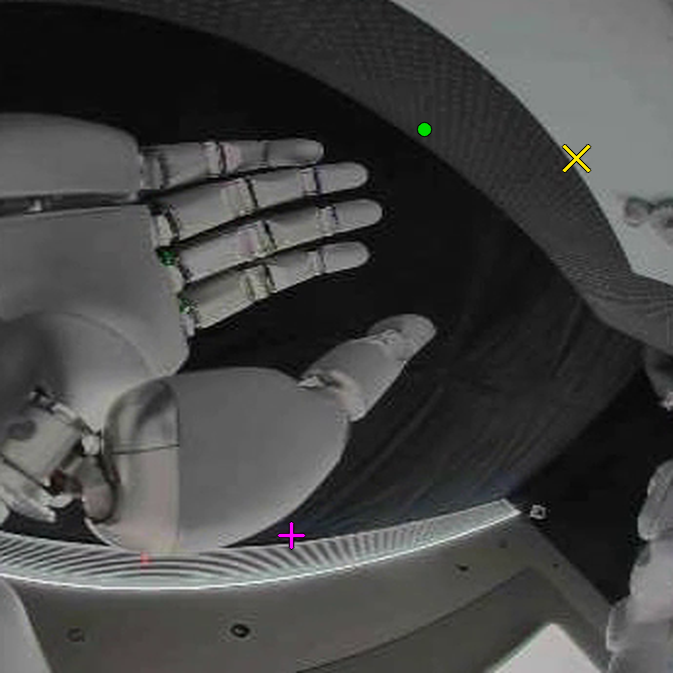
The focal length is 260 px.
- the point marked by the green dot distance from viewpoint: 8 inches
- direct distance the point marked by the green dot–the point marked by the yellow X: 5 inches
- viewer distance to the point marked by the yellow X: 6 inches
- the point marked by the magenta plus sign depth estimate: 53 inches
